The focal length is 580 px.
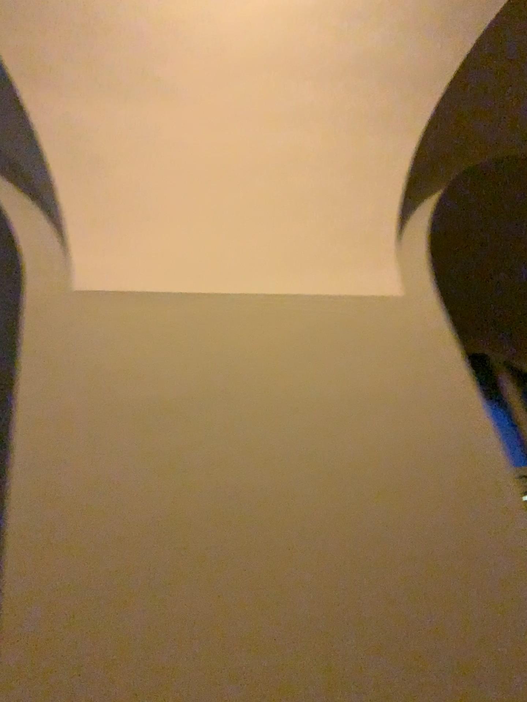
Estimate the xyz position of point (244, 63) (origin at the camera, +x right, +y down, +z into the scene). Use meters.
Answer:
(-0.07, -1.15, 2.38)

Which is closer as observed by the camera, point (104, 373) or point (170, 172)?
point (104, 373)

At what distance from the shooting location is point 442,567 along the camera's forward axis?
174 cm

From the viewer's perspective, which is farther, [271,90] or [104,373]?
[271,90]

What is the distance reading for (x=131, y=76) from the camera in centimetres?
227

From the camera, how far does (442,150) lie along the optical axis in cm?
303

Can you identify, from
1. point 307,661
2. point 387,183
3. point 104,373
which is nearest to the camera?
point 307,661

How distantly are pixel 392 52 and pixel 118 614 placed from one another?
95.1 inches

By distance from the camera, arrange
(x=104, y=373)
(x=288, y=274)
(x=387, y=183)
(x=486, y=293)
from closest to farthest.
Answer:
1. (x=104, y=373)
2. (x=288, y=274)
3. (x=387, y=183)
4. (x=486, y=293)

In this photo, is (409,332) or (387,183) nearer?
(409,332)

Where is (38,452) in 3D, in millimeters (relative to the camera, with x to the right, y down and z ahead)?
(-630, 306, 1646)

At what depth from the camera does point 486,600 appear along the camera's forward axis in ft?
5.61

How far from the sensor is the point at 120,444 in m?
1.72

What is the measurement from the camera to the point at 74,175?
2.19 metres

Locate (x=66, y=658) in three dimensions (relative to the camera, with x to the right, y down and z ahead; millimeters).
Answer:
(-461, 739, 1372)

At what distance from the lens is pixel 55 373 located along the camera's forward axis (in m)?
1.81

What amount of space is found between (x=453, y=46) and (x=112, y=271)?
1.83 m

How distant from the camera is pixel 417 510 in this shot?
6.00 ft

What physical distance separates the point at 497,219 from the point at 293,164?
5.77 ft

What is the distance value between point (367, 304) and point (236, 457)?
886mm

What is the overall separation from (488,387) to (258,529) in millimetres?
3095

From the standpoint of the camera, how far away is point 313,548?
5.51 feet

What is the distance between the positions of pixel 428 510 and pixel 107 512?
98 cm
